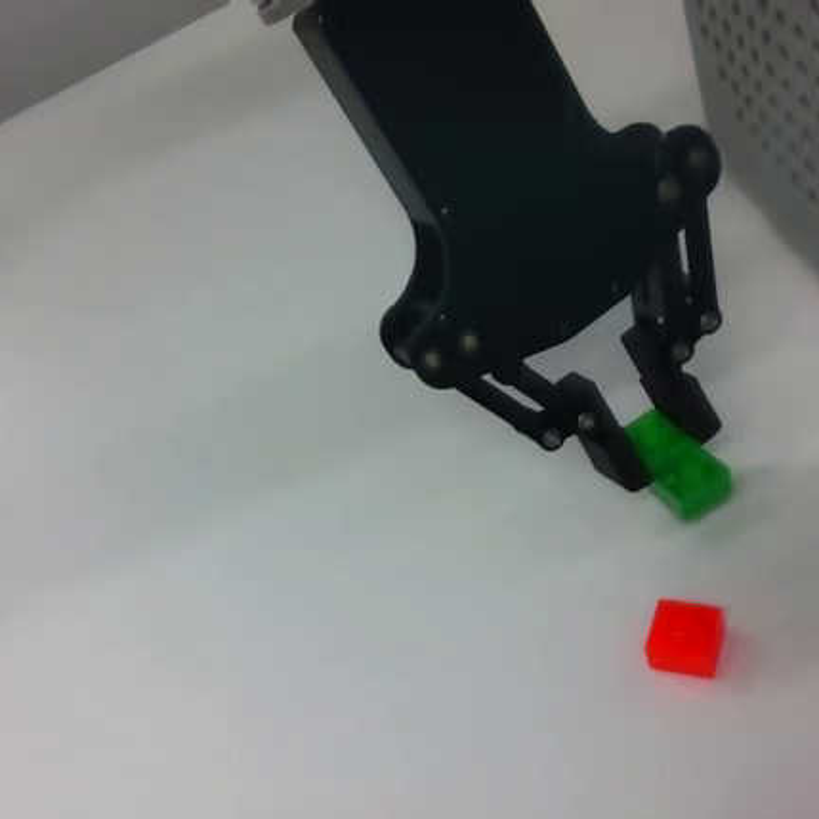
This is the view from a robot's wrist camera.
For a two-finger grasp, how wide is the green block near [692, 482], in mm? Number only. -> 17
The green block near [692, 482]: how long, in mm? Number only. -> 34
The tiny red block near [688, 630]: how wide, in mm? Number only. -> 17
